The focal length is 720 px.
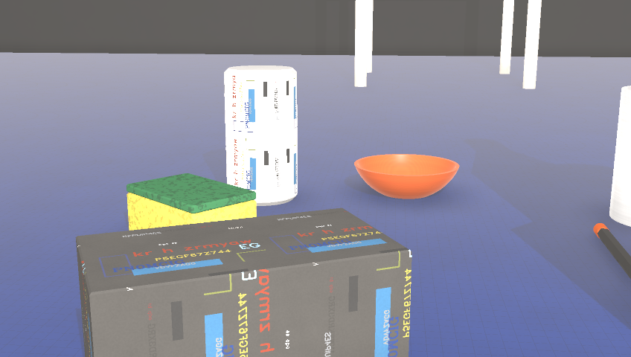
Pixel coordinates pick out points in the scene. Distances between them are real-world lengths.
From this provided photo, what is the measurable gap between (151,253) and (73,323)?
14.1cm

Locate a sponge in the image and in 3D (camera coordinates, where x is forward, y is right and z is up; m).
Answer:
(186, 201), at (0.518, -0.092, -0.017)

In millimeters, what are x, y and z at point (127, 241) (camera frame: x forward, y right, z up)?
(316, -82, -27)

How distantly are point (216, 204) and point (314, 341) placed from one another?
24.0 cm

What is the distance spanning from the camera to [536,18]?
1.584 meters

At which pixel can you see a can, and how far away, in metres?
(262, 131), 0.636 metres

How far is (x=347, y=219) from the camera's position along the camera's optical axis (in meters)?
0.350

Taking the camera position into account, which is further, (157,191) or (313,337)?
(157,191)

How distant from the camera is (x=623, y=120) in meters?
0.595

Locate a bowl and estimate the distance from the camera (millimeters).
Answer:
(406, 166), 739 millimeters

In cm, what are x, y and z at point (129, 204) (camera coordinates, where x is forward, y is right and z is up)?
(57.1, -14.7, -2.0)

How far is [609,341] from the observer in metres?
0.389

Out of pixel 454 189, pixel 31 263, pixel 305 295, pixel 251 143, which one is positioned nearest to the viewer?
pixel 305 295

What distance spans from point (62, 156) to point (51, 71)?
1.283 m

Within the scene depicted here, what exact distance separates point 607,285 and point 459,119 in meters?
0.724

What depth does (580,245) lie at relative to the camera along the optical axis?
54.7cm

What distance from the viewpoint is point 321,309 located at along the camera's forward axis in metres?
0.295

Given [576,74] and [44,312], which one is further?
[576,74]

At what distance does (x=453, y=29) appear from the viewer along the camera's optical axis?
272.7 centimetres

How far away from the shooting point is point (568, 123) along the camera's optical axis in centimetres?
113.5
